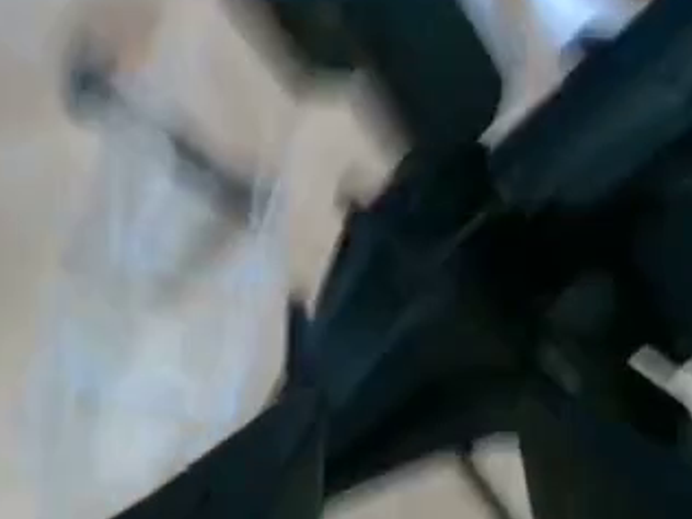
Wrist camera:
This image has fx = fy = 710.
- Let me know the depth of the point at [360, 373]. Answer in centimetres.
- 16.4 cm
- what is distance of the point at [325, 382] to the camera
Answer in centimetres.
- 17.2 cm
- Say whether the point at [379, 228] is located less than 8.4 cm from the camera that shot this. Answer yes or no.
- no
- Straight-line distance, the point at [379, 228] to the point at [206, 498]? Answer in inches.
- 4.1 in
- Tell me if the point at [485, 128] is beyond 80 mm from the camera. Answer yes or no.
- yes
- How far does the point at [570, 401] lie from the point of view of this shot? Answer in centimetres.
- 9.7 cm
